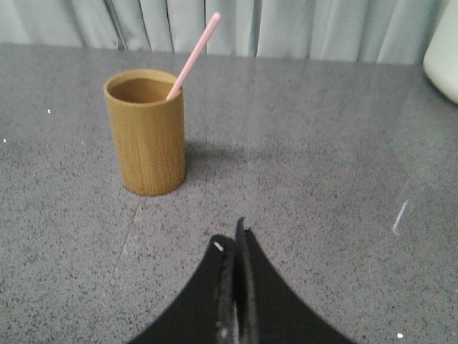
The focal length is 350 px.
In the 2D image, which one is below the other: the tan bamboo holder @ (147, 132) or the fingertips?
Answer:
the fingertips
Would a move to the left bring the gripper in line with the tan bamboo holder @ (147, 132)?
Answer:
yep
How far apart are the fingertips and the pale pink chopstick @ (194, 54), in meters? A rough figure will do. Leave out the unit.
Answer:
0.26
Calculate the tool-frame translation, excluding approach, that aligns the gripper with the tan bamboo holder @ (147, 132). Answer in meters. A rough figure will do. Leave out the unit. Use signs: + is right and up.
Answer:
-0.09, -0.03
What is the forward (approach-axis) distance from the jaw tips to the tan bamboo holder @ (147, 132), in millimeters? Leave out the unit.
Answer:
255
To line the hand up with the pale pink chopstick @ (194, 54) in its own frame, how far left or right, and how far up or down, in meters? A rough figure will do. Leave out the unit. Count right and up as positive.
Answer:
-0.04, 0.05
